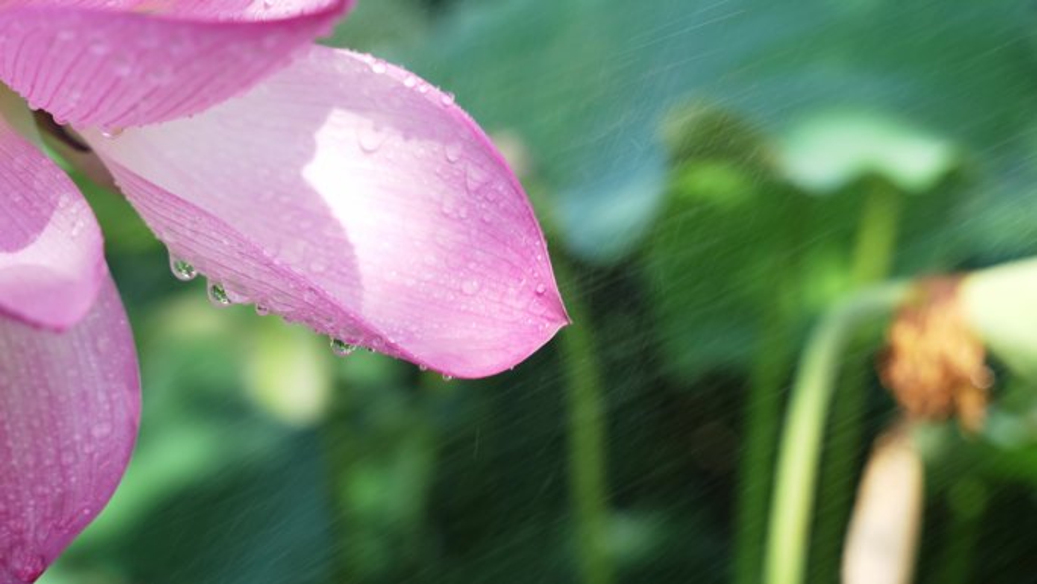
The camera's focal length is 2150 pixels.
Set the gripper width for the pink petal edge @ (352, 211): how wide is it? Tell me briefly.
roughly 4.7 cm

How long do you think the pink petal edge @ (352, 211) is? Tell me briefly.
Estimated 9.0 cm.

